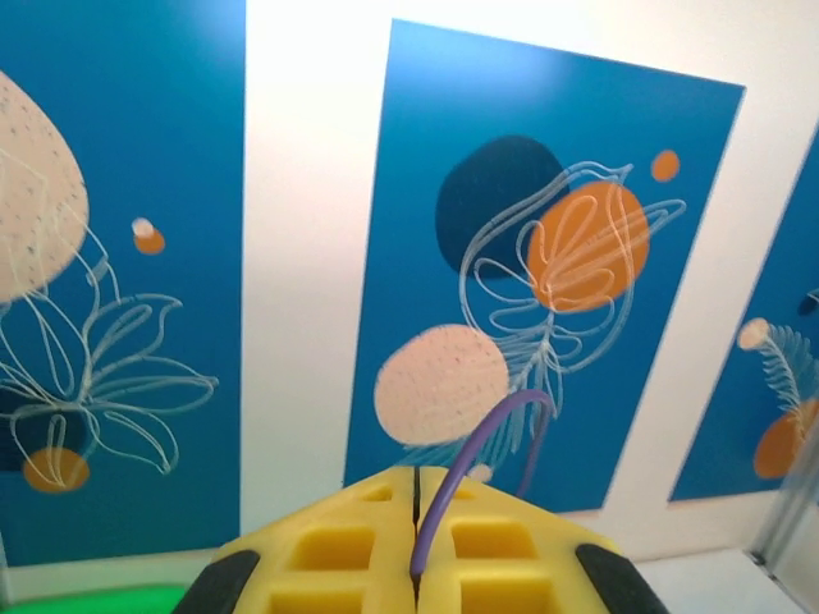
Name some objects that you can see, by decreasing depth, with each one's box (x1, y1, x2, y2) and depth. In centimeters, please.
- blue floral poster: [672, 139, 819, 500]; 78.7 cm
- blue floral poster: [346, 22, 743, 512]; 55.6 cm
- blue floral poster: [0, 0, 244, 565]; 42.6 cm

